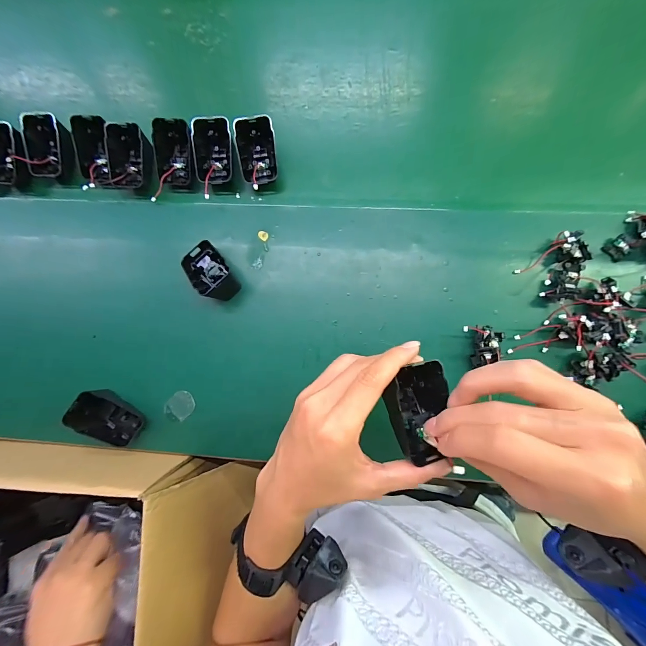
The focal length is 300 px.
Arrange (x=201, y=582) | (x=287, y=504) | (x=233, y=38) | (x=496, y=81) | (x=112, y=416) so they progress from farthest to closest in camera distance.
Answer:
(x=496, y=81), (x=233, y=38), (x=112, y=416), (x=201, y=582), (x=287, y=504)

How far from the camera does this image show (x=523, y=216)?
35.6cm

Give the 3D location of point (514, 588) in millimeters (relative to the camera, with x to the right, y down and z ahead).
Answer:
(162, 225, 256)

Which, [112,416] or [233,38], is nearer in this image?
[112,416]

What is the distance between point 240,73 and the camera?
1.276 feet

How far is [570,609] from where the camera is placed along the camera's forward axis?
0.248 m

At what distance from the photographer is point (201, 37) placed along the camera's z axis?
15.81 inches

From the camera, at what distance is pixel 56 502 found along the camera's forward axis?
38.4cm

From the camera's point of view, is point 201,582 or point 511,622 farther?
point 201,582

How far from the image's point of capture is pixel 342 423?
190 mm

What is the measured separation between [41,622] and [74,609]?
0.084 feet

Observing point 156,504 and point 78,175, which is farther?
point 78,175

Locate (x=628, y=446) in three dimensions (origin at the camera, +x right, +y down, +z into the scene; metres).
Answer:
(0.137, 0.056, 0.136)

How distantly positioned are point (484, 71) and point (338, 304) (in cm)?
96.4

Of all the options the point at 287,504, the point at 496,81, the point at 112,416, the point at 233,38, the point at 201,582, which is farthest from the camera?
the point at 496,81

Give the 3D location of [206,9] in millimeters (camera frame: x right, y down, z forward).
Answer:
(-158, -425, 410)

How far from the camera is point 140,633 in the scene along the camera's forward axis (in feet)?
0.847

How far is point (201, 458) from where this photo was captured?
1.198ft

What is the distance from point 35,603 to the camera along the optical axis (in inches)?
11.79

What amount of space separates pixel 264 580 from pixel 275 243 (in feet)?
1.068

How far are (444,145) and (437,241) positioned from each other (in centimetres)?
86.5

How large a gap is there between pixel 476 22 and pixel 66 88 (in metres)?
0.956

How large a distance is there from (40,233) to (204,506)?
0.385m
